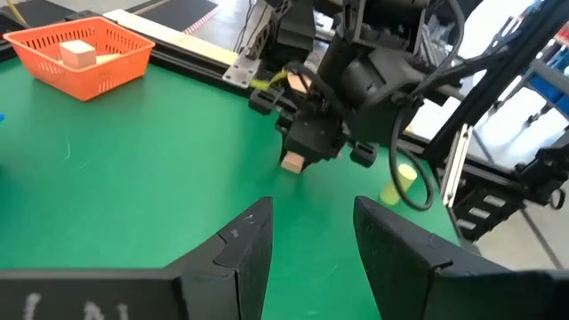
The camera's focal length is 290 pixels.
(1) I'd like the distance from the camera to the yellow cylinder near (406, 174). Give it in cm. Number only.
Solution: 41.9
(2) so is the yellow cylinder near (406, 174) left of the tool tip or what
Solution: No.
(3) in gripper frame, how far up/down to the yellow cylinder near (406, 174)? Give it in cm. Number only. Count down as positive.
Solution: 10.4
